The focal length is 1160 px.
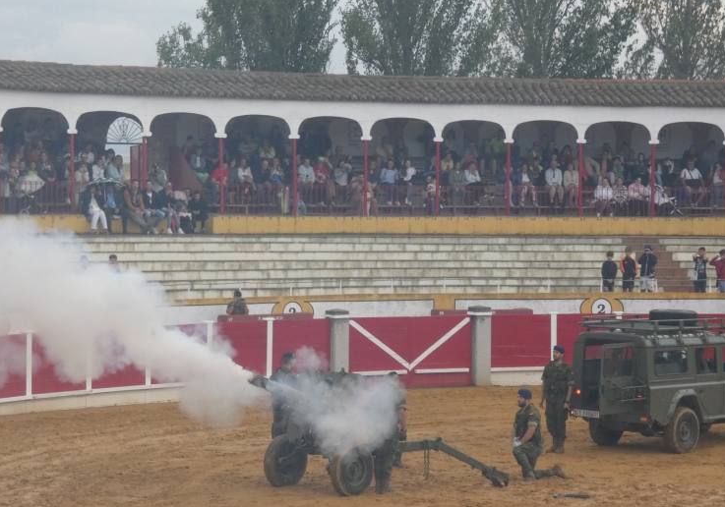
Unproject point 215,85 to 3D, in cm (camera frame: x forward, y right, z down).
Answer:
(3548, -447, -512)

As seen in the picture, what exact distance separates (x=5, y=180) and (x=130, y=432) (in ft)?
43.8

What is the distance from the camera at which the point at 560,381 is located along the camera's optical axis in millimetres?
19056

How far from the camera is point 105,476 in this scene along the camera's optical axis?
56.0ft

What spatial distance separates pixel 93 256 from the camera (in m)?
29.3

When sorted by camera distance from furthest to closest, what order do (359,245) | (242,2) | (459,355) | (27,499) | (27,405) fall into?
(242,2) > (359,245) > (459,355) > (27,405) > (27,499)

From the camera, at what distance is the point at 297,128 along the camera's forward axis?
117 feet

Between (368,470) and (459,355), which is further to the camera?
(459,355)

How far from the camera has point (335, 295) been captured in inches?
1193

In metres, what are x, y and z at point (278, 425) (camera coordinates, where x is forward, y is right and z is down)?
(16.27, -1.17, 2.41)

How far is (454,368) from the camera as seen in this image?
1068 inches

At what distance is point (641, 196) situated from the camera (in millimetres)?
36510

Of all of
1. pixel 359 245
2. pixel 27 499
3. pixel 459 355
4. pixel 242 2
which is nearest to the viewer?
pixel 27 499

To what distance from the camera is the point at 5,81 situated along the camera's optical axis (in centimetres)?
3258

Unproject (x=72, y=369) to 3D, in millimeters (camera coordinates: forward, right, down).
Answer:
(22693, -5657, 2272)

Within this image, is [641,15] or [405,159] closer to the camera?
[405,159]

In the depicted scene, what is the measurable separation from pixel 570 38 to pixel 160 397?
3317cm

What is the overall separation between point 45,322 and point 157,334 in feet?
5.99

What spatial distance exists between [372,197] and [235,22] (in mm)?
22682

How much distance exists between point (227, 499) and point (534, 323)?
13527 millimetres

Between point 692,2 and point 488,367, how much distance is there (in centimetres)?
3153

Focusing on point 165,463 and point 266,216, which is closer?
point 165,463

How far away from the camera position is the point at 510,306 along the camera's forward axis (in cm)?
3021
